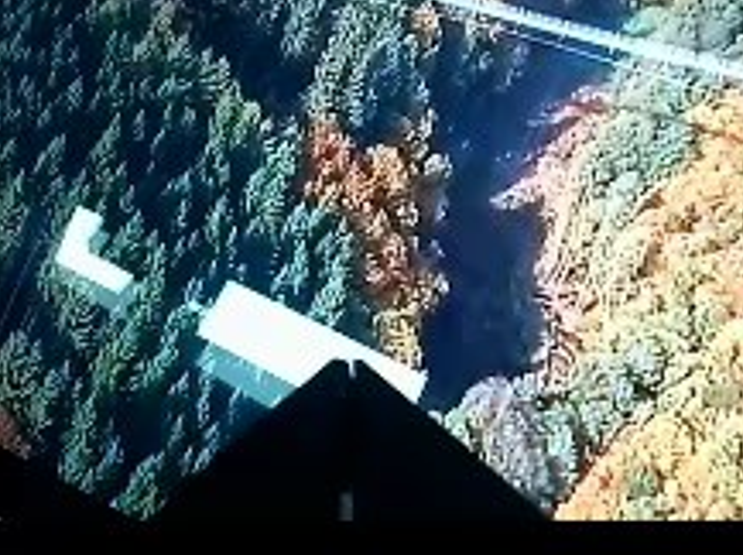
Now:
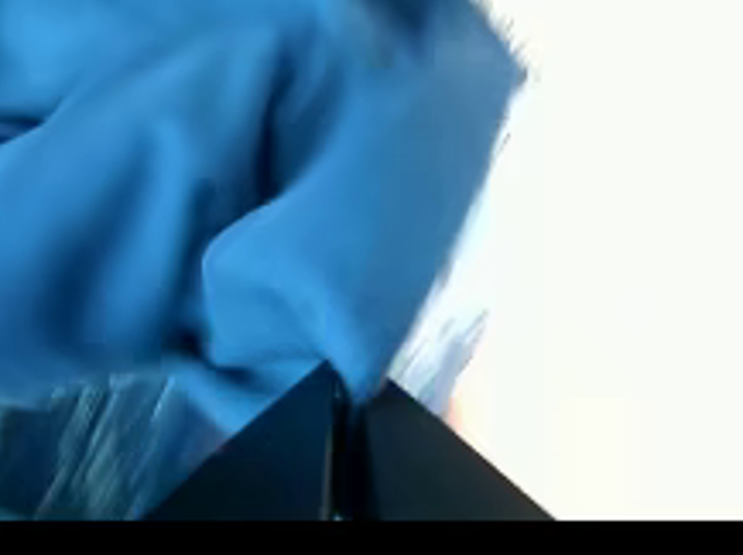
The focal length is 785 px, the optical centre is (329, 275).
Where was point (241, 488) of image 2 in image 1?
on the gripper
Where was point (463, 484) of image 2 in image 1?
on the gripper
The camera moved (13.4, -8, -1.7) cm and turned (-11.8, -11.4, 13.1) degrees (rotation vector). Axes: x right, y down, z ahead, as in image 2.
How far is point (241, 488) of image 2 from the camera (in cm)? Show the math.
Match in image 1: it moves with the camera, so can't triangulate
Estimated depth ≈ 12.8 cm
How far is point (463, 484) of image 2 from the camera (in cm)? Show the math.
Match in image 1: it moves with the camera, so can't triangulate
Estimated depth ≈ 12.9 cm
